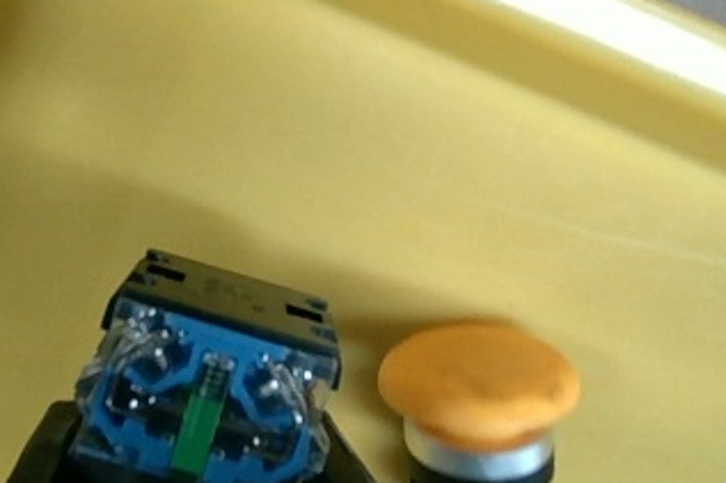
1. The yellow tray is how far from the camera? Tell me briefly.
18.4 cm from the camera.
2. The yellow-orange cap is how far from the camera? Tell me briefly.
16.9 cm from the camera.
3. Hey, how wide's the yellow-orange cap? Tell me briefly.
Probably around 3.2 cm.
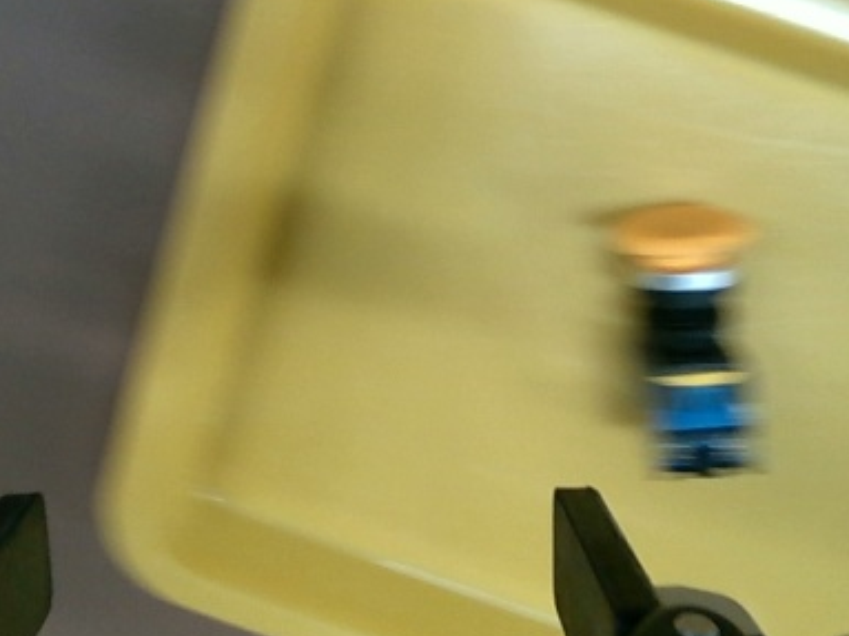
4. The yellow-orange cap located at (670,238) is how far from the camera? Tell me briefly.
26.1 cm from the camera.
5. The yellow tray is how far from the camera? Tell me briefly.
27.3 cm from the camera.
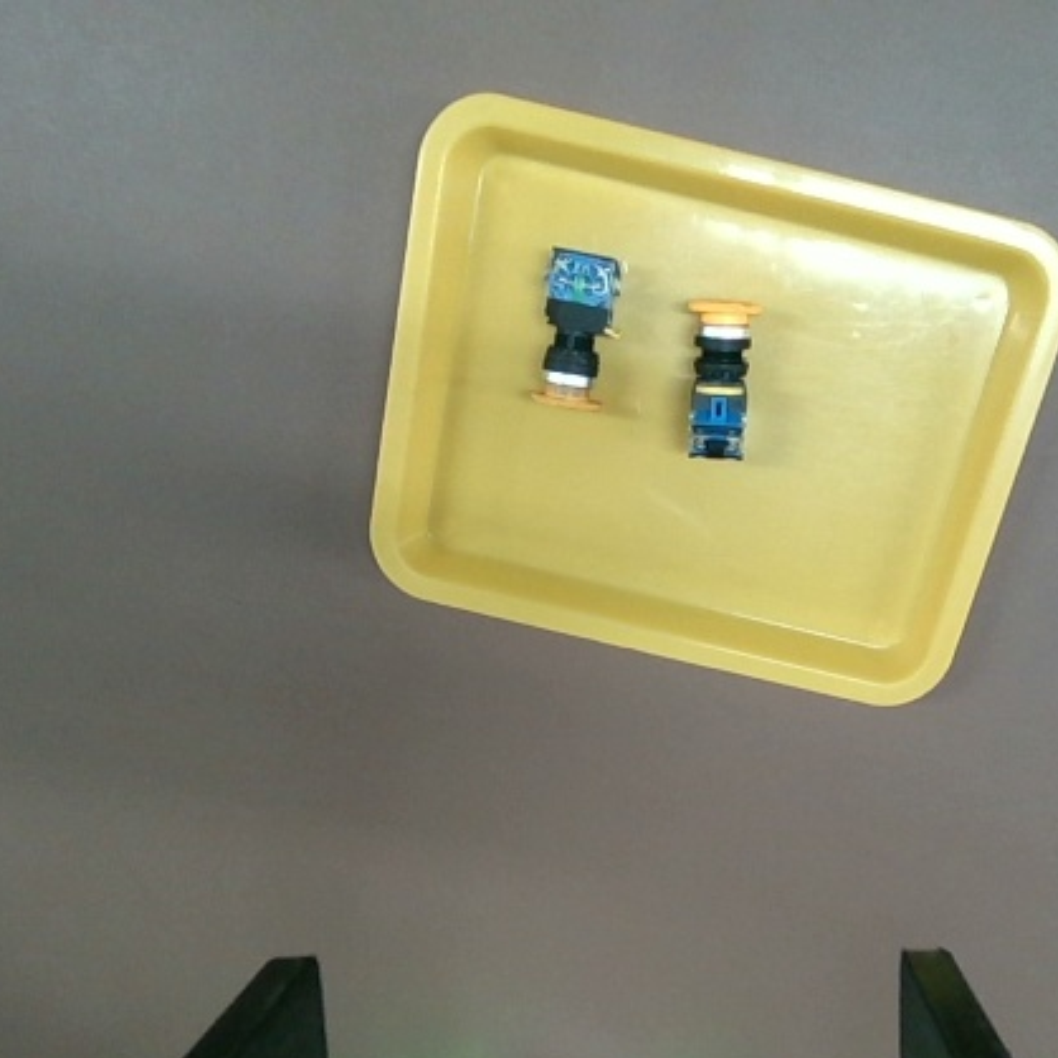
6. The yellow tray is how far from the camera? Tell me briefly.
56.0 cm from the camera.
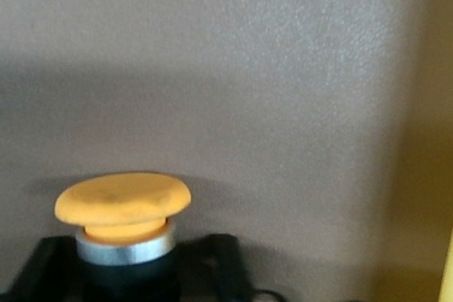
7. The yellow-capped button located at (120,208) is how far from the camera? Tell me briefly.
12.0 cm from the camera.
